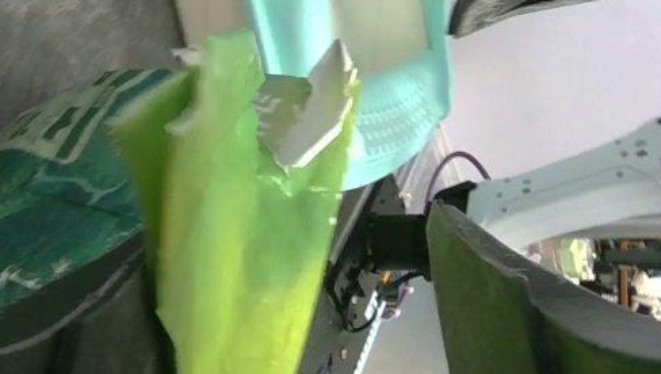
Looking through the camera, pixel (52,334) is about 71 millimetres away.
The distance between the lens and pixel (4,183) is 242 millimetres.
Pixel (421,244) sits 630 millimetres from the camera.
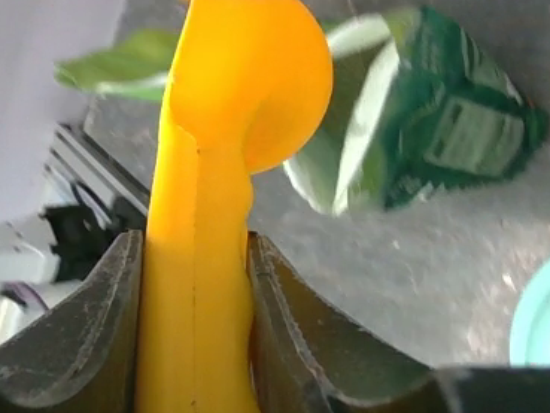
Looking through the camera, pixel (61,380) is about 71 millimetres away.
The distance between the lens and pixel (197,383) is 107 millimetres.
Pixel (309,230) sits 644 millimetres from the camera.
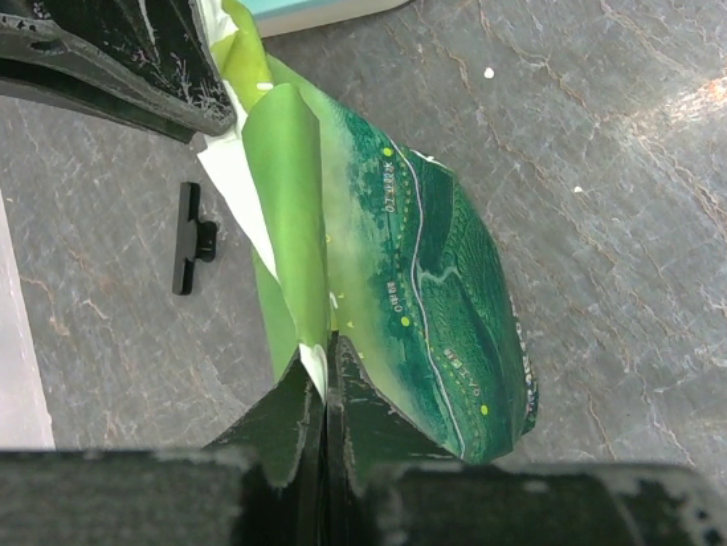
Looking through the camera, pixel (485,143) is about 389 millimetres away.
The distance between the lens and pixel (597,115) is 358 millimetres.
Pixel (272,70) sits 244 millimetres from the camera.
